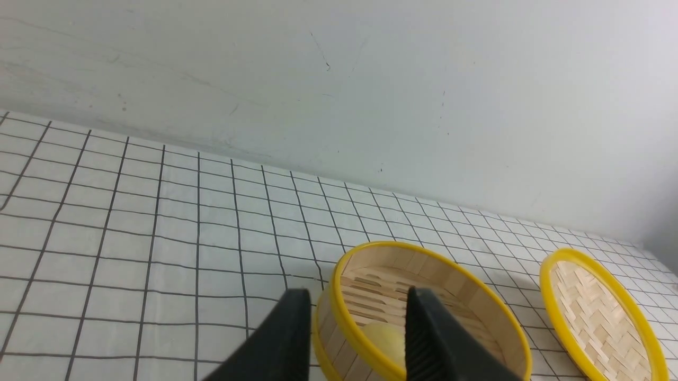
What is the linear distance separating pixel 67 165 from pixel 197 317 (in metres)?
0.23

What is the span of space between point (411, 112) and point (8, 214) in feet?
1.70

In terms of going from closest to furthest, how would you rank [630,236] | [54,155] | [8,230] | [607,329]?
[8,230], [54,155], [607,329], [630,236]

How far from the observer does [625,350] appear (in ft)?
2.00

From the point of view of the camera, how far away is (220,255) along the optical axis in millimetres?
483

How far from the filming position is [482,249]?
0.71 m

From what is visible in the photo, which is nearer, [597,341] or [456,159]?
[597,341]

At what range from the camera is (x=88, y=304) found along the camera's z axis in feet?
1.26

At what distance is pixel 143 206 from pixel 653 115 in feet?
2.72

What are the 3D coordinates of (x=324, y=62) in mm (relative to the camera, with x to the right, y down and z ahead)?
(-24, -181, 646)

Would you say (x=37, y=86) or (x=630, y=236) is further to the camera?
(x=630, y=236)

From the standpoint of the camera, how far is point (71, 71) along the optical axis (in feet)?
1.89

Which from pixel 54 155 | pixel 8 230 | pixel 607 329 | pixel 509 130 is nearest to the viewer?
pixel 8 230

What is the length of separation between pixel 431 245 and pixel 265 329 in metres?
0.59

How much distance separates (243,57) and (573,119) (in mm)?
550

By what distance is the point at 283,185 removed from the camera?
637 mm

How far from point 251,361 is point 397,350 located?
0.36 meters

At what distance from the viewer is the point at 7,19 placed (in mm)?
531

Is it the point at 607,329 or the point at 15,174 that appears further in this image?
the point at 607,329

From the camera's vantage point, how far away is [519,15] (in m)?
0.68

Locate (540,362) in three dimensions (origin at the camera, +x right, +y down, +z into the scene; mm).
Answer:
(224, 189, 545)

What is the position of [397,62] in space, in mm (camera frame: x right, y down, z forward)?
(77, -189, 672)

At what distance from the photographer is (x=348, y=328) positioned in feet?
1.30
